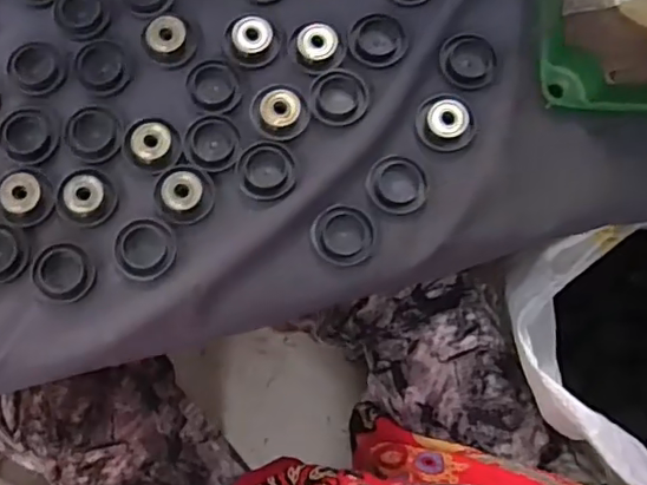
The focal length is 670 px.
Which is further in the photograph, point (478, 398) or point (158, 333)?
point (478, 398)

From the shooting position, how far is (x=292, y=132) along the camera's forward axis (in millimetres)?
384

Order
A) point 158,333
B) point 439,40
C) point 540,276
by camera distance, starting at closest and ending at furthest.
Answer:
point 158,333
point 439,40
point 540,276

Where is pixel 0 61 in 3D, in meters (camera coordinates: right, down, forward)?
(-0.188, -0.104, 0.378)

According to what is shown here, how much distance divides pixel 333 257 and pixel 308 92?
0.098 metres

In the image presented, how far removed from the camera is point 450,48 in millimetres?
396

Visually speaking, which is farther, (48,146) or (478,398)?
(478,398)

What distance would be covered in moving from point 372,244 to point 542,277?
148mm

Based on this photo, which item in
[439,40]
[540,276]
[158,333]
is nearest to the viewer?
[158,333]

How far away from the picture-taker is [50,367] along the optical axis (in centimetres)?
34.7

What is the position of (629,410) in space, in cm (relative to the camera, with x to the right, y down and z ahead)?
(29.3, 16.2, 66.1)

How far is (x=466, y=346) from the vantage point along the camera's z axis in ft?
1.424

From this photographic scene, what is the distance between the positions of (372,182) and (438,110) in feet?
0.182

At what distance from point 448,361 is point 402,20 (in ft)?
0.697

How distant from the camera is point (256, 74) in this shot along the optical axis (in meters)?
0.390

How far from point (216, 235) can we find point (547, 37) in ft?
0.730

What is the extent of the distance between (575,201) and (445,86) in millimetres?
98

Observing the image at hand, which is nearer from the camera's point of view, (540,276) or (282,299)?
(282,299)

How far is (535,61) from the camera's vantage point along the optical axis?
39.8cm

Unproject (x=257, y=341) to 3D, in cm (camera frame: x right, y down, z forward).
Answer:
(-8.5, 12.6, 84.2)

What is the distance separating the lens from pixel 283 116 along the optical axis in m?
0.380

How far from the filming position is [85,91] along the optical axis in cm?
37.8

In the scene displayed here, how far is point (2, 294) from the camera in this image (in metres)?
0.350
